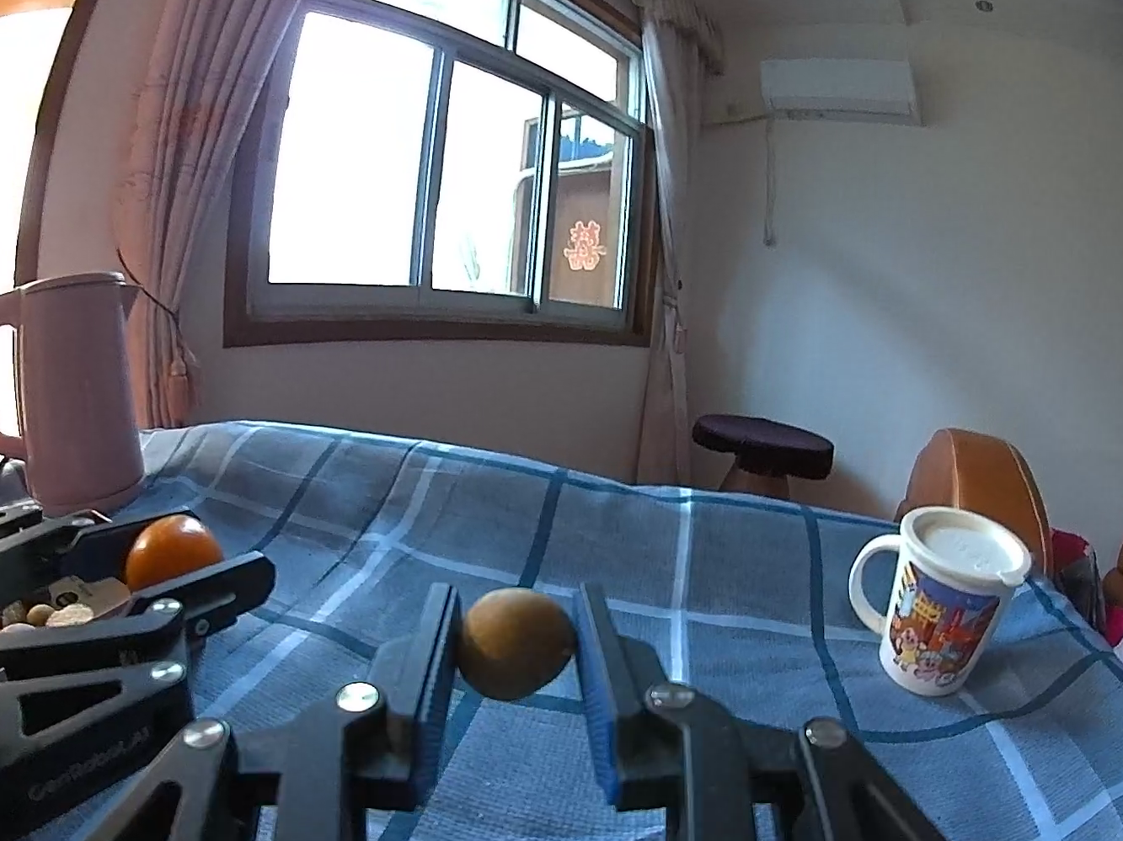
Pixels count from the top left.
toward the pink kettle near (80, 452), the camera-relative depth direction for the small brown round fruit near (516, 646): farther
To place the small brown round fruit near (516, 646) at the pink kettle near (80, 452), the robot would have to move it horizontally to the left in the image.
In this shot, the vertical image direction of the small brown round fruit near (516, 646) with respect to the pink kettle near (80, 452) is down.
